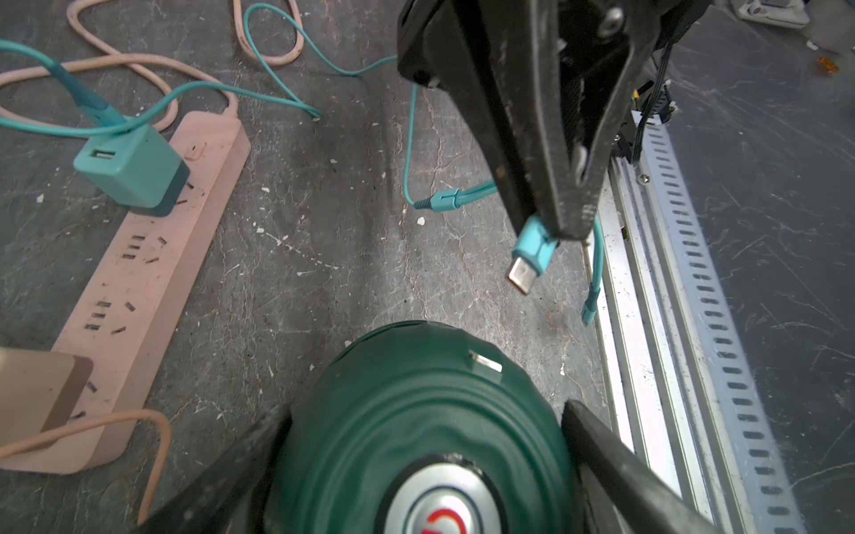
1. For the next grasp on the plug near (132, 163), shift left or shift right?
left
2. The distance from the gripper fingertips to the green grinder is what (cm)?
3.1
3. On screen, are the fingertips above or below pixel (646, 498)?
above
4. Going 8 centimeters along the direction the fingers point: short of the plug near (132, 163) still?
yes
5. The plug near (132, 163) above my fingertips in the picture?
yes
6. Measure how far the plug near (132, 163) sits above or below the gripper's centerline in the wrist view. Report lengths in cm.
up 5.4
